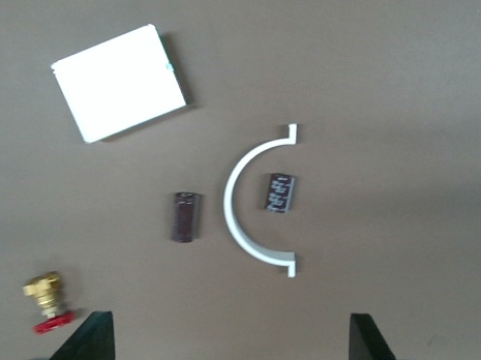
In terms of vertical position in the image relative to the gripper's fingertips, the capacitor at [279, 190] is further up.
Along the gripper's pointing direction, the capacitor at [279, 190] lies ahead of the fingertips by 13.6in.
